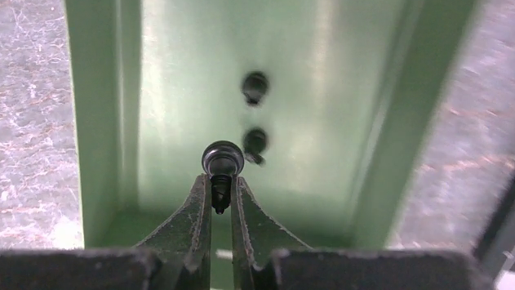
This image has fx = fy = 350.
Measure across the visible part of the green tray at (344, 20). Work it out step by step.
Actual size ≈ 18.3 cm
Edges: (75, 96), (439, 97)
Size in pixels = √((439 - 75)² + (97 - 96)²) = 364 px
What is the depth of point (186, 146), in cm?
25.1
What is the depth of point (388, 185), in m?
0.210
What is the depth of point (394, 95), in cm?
21.6
